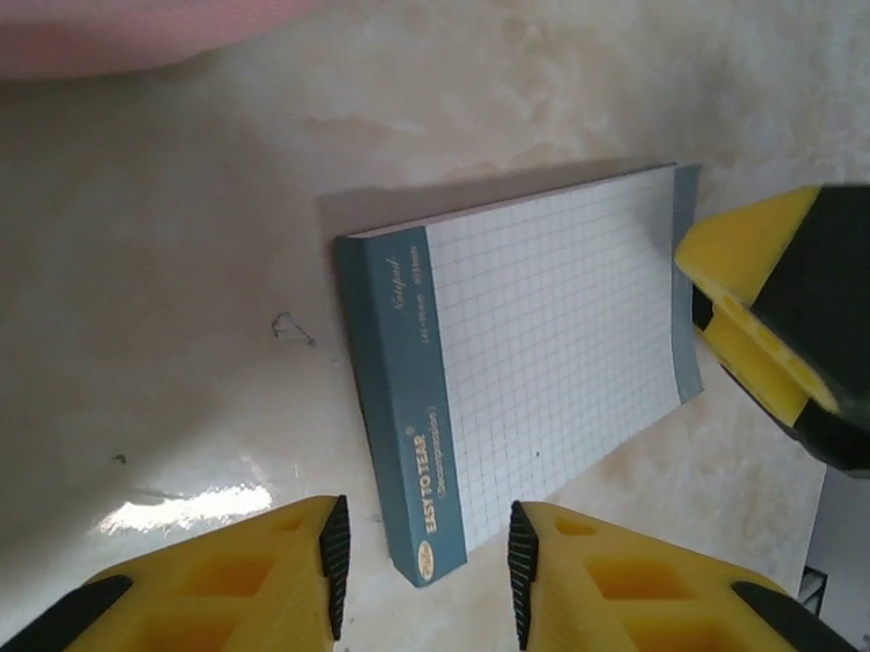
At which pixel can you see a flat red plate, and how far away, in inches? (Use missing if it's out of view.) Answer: missing
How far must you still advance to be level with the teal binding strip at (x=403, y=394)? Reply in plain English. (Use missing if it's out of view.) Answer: Still 1.4 inches.
